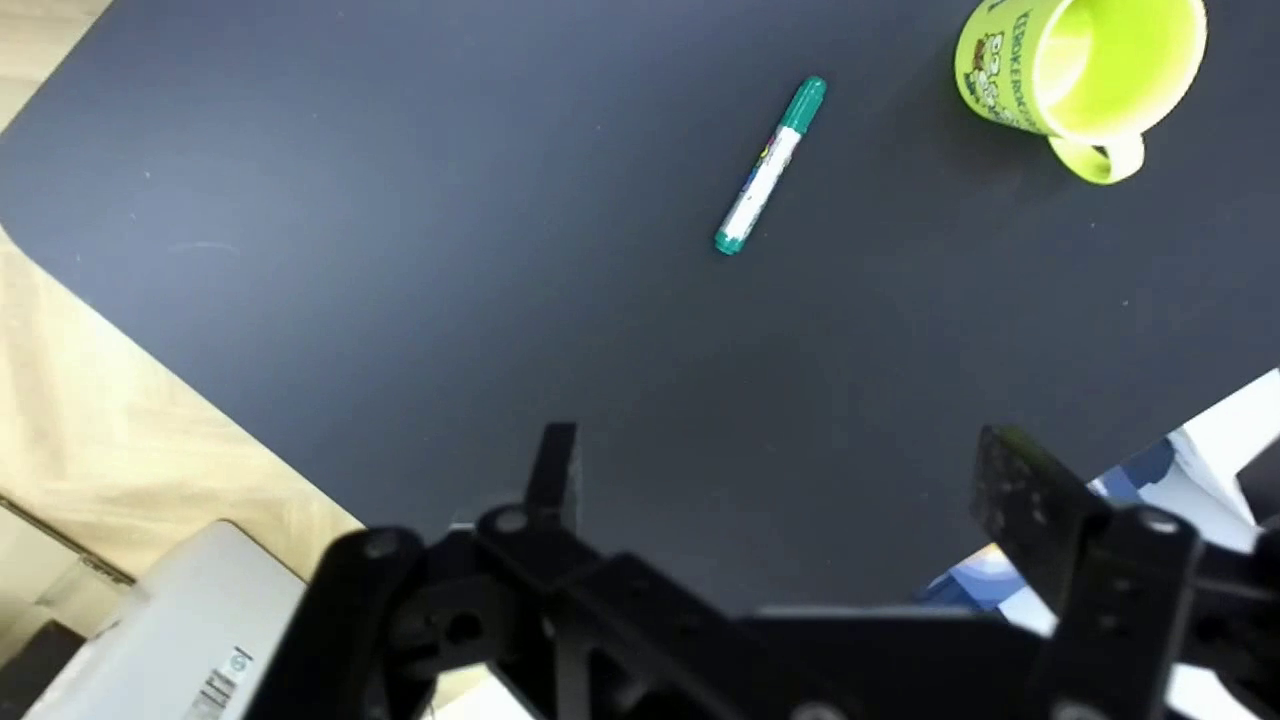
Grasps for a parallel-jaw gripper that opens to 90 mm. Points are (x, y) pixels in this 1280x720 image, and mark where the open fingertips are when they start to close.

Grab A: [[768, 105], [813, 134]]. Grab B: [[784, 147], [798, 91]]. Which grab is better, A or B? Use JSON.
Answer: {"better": "A", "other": "too_narrow"}

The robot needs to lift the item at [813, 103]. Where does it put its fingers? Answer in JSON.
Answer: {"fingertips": [[741, 152], [790, 179]]}

